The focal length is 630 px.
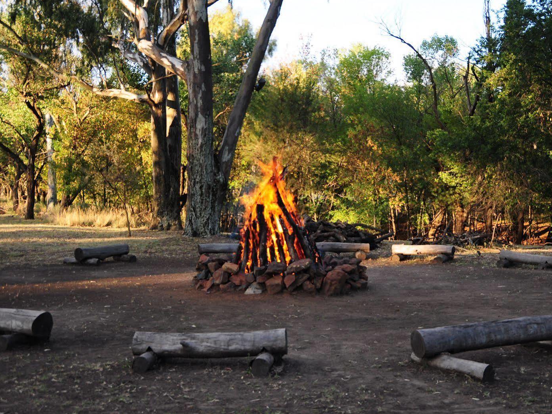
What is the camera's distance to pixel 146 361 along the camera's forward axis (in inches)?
225

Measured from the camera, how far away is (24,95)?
2981cm

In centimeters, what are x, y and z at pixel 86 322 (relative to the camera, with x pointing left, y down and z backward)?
(234, 143, -799)

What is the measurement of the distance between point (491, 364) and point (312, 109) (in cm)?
2479

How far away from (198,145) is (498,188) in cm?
1038

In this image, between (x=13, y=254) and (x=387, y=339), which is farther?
(x=13, y=254)

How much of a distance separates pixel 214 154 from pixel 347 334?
45.2 ft

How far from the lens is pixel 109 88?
1110 inches

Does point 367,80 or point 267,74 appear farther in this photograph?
point 367,80

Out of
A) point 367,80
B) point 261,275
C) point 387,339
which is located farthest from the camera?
point 367,80

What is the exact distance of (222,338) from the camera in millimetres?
5876

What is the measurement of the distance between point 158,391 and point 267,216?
5.55 metres

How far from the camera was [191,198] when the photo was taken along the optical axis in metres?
19.7

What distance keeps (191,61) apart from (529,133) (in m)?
11.7

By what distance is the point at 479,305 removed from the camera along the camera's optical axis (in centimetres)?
886

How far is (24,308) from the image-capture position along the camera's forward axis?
886cm

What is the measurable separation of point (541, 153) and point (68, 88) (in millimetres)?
22894

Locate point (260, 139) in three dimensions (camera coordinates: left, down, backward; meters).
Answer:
(0.73, -3.28, -30.38)

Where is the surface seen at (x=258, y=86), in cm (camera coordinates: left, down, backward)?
(58, -399, -2067)

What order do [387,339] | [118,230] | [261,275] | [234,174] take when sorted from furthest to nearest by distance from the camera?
1. [234,174]
2. [118,230]
3. [261,275]
4. [387,339]

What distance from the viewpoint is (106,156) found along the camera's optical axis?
87.8 feet

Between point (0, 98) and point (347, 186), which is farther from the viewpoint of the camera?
point (0, 98)

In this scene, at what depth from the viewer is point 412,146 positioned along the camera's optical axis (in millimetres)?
25788
